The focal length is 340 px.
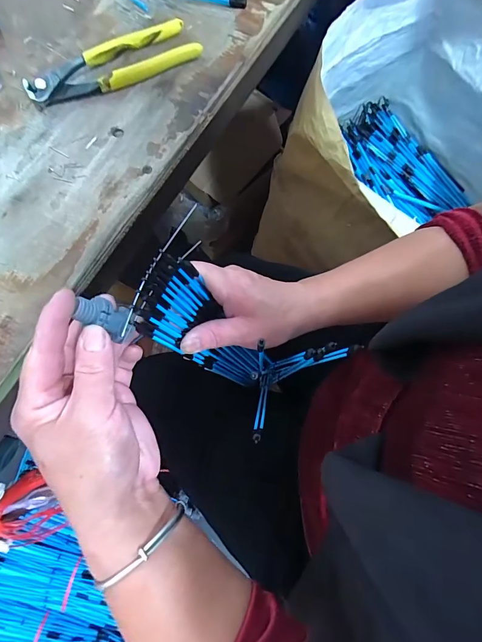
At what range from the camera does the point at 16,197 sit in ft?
0.955

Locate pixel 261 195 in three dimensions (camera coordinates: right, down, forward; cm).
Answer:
(5.3, -31.9, 87.0)

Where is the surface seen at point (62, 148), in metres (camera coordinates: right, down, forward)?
(-0.162, -0.156, 0.309)

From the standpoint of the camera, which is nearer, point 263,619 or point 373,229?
point 263,619

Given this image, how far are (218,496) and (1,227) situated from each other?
352mm

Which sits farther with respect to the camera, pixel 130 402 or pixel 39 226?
pixel 39 226

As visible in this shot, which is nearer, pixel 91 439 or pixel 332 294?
pixel 91 439

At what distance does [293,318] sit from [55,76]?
0.313 meters

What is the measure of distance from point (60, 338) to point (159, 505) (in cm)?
11.3

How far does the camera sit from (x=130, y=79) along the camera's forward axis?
1.066 feet

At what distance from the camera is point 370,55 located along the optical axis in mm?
535

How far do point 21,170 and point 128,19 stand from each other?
21.5 centimetres

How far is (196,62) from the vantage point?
1.111 ft

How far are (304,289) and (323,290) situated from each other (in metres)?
0.015

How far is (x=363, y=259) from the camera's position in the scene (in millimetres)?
304

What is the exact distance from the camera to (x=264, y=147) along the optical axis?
93.2 cm

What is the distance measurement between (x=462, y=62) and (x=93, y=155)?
1.908 ft

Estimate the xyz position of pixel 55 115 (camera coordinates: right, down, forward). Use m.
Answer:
(-0.174, -0.193, 0.320)

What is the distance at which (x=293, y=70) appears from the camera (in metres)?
0.743

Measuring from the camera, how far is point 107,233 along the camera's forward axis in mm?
282

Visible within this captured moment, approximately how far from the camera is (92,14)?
359mm

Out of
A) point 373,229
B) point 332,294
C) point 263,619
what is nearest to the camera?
point 263,619

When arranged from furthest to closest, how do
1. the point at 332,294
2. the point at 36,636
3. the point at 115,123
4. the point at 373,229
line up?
1. the point at 36,636
2. the point at 373,229
3. the point at 115,123
4. the point at 332,294
